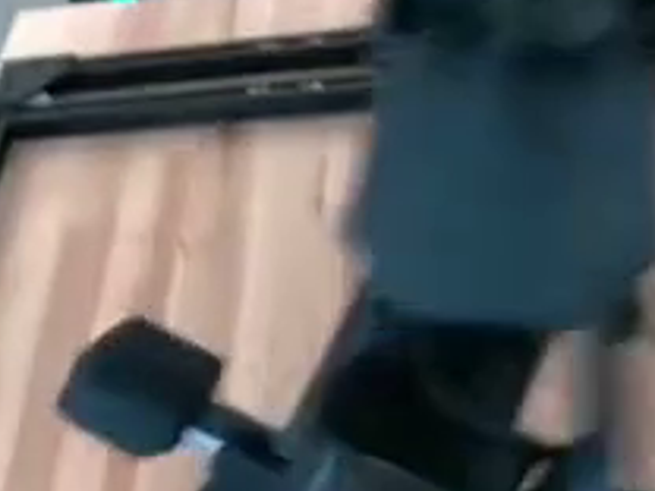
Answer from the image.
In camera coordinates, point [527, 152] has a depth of 0.226 meters.
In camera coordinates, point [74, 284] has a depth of 0.631 meters.
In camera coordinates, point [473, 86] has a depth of 0.229 meters.
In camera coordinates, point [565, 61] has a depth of 0.228 meters.
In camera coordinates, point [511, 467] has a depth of 0.260 meters.
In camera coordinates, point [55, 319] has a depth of 0.611 meters.
